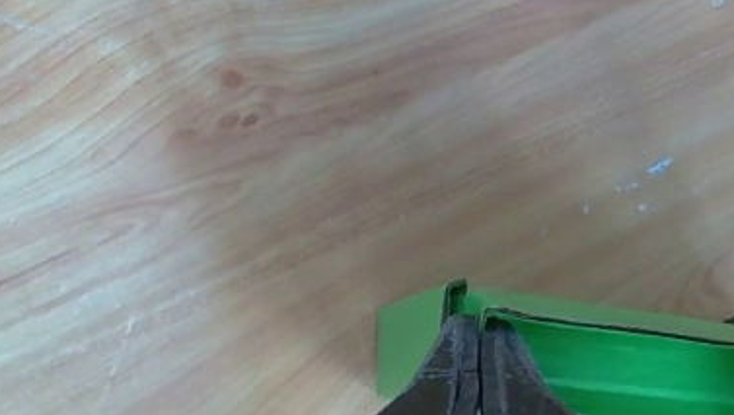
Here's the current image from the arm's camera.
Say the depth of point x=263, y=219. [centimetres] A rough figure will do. 23
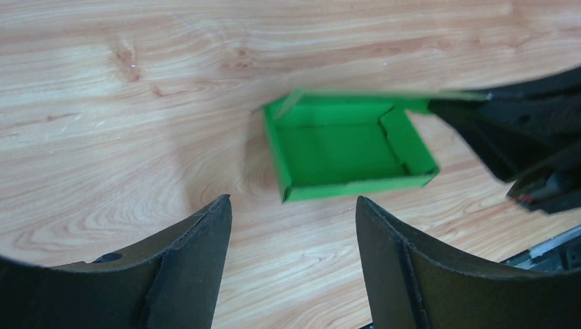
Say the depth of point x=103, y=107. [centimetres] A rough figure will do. 23
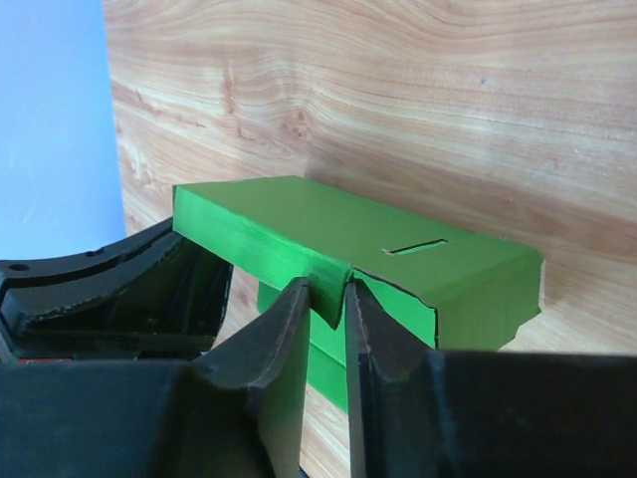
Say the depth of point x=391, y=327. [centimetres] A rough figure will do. 10
